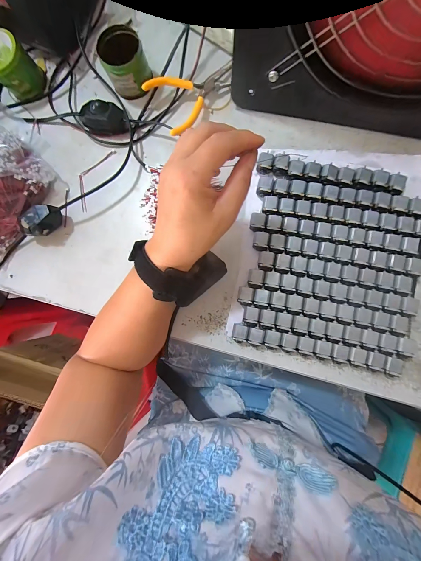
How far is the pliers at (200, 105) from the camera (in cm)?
32.1
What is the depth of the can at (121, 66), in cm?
32.1
